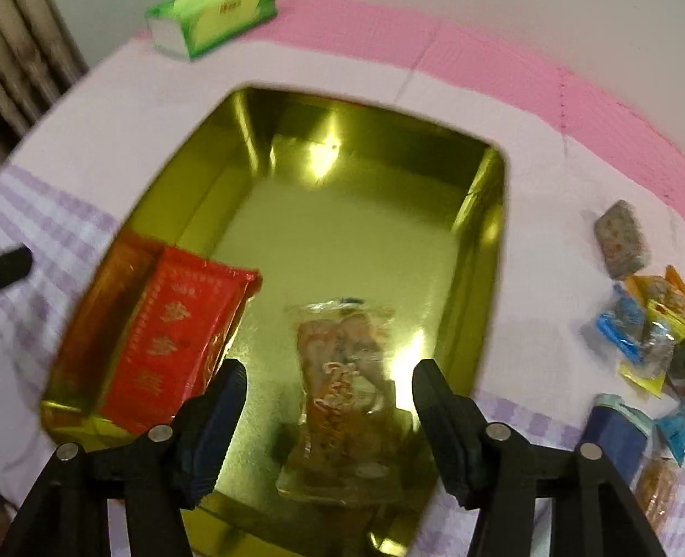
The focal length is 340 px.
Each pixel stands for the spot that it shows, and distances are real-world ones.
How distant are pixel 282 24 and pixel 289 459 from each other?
0.433 metres

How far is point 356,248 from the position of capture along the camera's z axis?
0.201 m

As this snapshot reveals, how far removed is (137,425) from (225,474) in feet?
0.178

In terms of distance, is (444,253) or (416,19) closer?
(444,253)

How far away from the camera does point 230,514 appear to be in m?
0.140

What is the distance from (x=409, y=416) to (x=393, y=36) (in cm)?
36.9

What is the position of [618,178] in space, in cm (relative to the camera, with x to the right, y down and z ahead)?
(27.2, -9.7, 24.3)

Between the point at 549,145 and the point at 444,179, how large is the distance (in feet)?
0.446

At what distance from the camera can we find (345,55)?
289 millimetres

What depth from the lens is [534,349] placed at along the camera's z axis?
0.181 metres

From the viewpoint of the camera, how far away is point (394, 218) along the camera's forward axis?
0.689 feet

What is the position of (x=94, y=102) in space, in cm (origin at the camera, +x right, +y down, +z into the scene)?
(-28.4, -20.3, 27.5)

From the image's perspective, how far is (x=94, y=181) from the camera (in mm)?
223

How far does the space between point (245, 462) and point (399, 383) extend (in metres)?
0.091

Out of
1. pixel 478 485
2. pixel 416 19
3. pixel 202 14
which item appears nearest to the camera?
pixel 478 485

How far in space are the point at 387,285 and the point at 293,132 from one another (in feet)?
0.407

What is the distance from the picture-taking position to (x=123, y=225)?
0.151 m

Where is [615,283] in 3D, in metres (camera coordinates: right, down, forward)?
(0.210, 0.004, 0.199)

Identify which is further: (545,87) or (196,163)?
(545,87)

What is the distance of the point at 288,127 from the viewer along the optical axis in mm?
216

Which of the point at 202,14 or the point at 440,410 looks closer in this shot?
the point at 440,410

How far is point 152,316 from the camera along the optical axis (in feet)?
0.557

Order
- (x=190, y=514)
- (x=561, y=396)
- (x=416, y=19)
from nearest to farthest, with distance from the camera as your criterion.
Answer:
(x=190, y=514), (x=561, y=396), (x=416, y=19)
